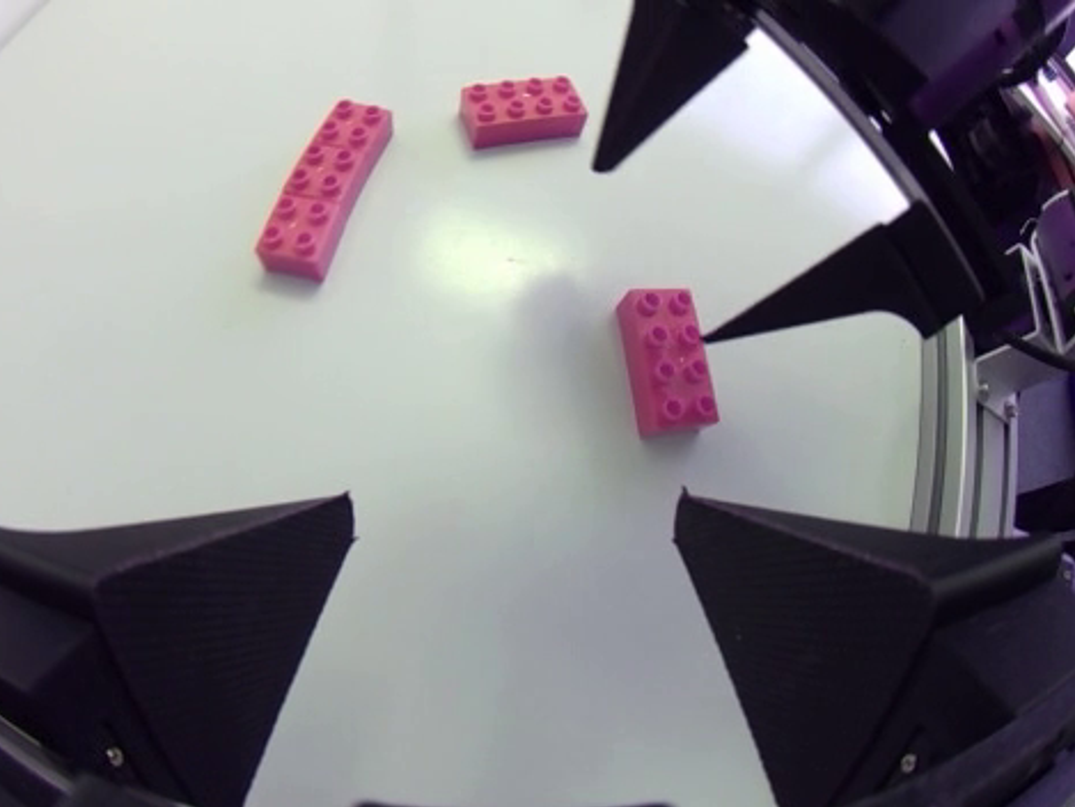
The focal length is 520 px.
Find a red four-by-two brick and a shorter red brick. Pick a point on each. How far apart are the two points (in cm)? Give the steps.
Red four-by-two brick: at (665, 361), depth ~ 21.1 cm
Shorter red brick: at (523, 106), depth ~ 24.3 cm
Gap across the image ~ 14.4 cm
Depth gap = 24.3 - 21.1 = 3.2 cm
Distance = sqrt(gap across the image**2 + depth gap**2) = sqrt(14.4**2 + 3.2**2) = 14.8 cm
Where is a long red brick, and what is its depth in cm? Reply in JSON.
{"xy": [324, 189], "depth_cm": 21.4}
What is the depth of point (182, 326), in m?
0.209
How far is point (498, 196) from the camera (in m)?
0.251
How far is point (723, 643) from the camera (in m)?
0.087
